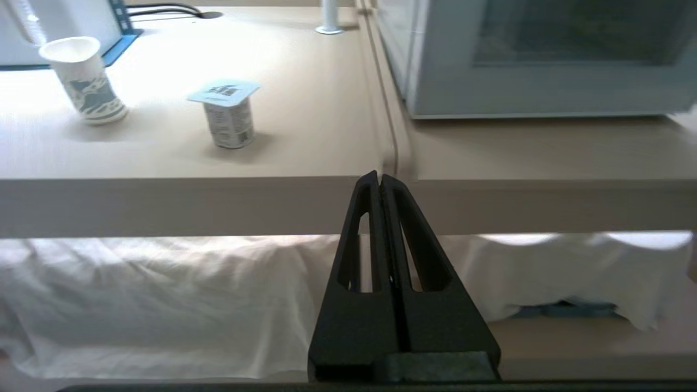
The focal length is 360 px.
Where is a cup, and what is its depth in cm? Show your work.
Location: (84, 79)
Endpoints: (65, 38), (99, 123)
Apparent size = sqrt((99 - 65)^2 + (123 - 38)^2) = 92 px
Physical size ≈ 10.6 cm
Depth = focal length * physical size / apparent size = 360 * 10.6 / 92 = 41.5 cm
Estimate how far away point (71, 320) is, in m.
0.722
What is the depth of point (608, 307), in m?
0.776
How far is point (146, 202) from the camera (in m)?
0.397
